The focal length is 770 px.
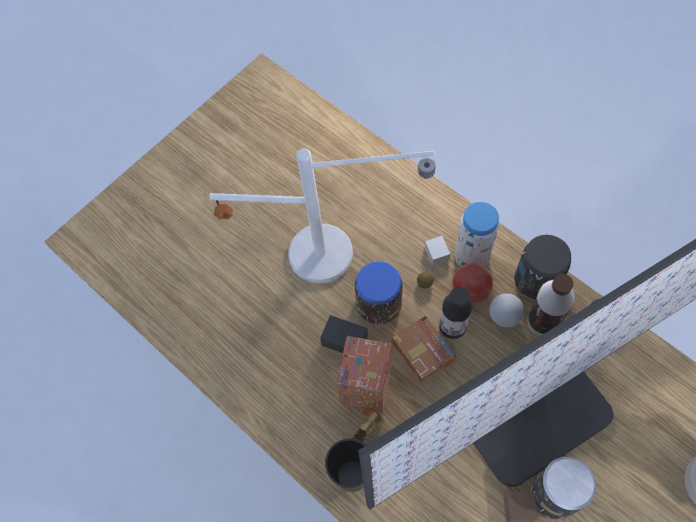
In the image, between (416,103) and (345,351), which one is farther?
(416,103)

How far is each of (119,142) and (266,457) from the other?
1.10m

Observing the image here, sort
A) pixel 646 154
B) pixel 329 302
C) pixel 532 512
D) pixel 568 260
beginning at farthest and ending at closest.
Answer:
pixel 646 154 → pixel 329 302 → pixel 568 260 → pixel 532 512

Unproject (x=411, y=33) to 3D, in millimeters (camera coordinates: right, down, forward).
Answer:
(209, -751, 2541)

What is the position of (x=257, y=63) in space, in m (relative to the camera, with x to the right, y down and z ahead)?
(-0.185, -0.404, 1.579)

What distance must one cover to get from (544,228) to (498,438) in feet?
3.63

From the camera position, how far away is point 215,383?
50.81 inches

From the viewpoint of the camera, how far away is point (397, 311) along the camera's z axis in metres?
1.31

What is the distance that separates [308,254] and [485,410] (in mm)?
517

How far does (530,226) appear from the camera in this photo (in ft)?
7.27

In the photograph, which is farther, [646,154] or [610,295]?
[646,154]

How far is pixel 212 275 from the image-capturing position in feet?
4.52

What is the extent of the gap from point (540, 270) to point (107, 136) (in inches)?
64.55

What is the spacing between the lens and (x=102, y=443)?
2000 millimetres

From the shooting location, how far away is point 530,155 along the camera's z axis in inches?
91.28

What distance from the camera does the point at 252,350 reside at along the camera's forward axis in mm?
1313

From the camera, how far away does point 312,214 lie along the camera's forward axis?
122.9cm
